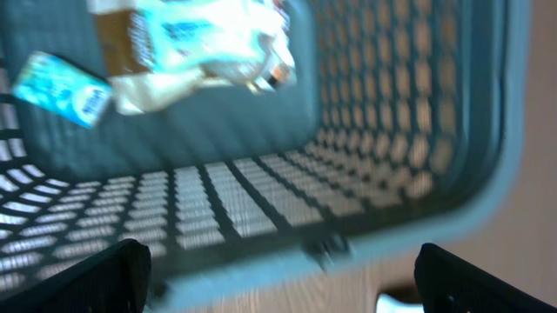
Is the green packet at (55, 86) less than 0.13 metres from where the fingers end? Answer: nope
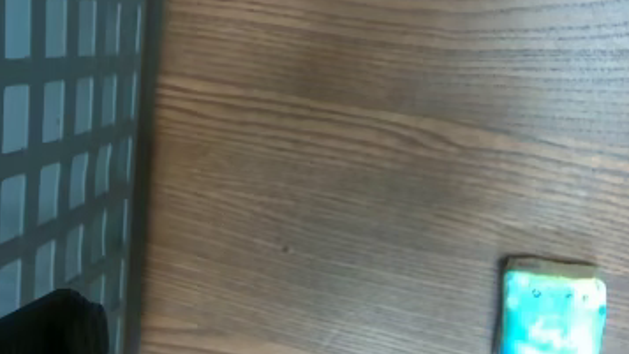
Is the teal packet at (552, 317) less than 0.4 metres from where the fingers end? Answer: yep
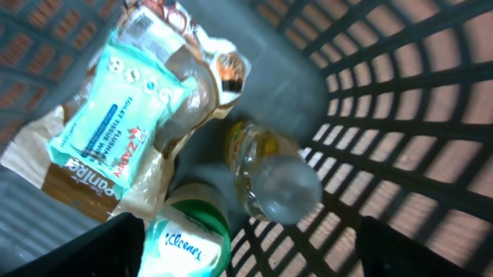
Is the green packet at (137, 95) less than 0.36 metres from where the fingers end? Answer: yep
